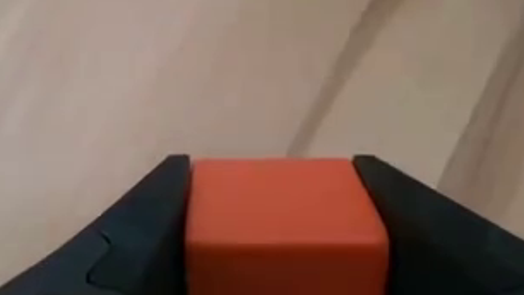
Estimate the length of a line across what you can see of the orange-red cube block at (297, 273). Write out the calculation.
Real size ≈ 2.9 cm
Endpoints: (187, 273), (386, 273)
Size in the image = 386 - 187 = 199 px
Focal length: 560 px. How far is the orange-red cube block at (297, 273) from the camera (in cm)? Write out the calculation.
Distance from the camera = focal length × real size / size in the image = 560 × 2.9 / 199 = 8.2 cm
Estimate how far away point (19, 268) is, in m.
0.162
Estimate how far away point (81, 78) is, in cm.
17.3
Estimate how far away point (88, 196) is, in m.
0.167
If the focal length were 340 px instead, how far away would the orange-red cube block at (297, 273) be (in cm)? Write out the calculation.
Distance from the camera = focal length × real size / size in the image = 340 × 2.9 / 199 = 5.0 cm
